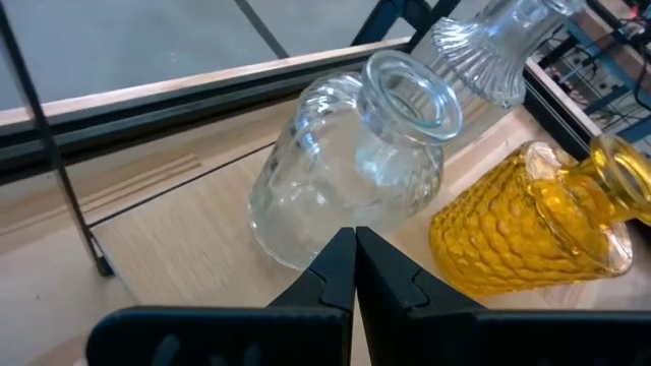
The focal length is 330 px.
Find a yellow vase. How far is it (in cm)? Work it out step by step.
Position in the image: (529, 229)
Edge pixels: (429, 231), (613, 202)
Size in the image = √((613 − 429)² + (231 − 202)²) = 186 px
Physical size ≈ 9.1 cm
Distance from the camera = focal length × physical size ÷ size in the image = 330 × 9.1 ÷ 186 = 16.1 cm
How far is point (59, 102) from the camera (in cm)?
19.0
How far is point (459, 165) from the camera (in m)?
0.344
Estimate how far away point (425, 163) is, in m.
0.118
